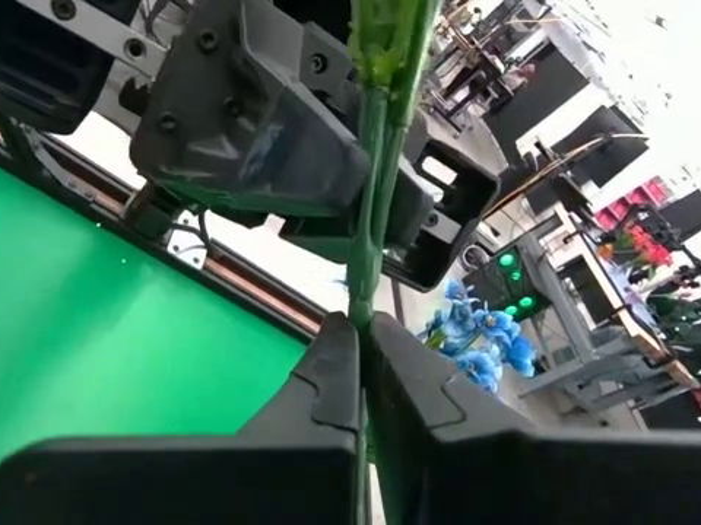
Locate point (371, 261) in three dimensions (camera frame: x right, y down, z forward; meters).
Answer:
(0.004, 0.000, 0.104)

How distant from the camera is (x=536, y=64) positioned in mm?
5189

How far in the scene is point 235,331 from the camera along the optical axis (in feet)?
2.007

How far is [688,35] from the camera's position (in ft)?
14.483

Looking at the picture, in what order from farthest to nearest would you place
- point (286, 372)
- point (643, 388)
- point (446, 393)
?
1. point (643, 388)
2. point (286, 372)
3. point (446, 393)

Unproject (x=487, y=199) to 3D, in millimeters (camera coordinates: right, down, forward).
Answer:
(56, -26, 202)

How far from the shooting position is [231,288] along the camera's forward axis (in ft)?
2.086

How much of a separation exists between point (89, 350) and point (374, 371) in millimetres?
456

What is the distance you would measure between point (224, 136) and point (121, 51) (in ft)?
0.135

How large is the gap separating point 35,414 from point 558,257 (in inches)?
146.93

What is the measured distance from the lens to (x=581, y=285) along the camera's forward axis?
11.359 feet

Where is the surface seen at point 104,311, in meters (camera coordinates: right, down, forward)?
(-0.267, 0.053, 0.487)

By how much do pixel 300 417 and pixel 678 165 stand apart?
512.3cm

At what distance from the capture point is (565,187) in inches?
156.32

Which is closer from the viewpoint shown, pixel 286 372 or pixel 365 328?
pixel 365 328

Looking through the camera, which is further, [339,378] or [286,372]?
[286,372]

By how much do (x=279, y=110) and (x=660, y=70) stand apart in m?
5.511

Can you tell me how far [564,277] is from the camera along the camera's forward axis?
355.3 centimetres

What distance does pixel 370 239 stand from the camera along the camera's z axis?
4.06 inches

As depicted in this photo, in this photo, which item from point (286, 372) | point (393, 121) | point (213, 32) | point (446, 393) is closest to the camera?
point (446, 393)

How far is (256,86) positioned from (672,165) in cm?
507.2

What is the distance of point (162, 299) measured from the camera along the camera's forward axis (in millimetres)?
554

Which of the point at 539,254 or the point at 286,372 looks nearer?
the point at 286,372
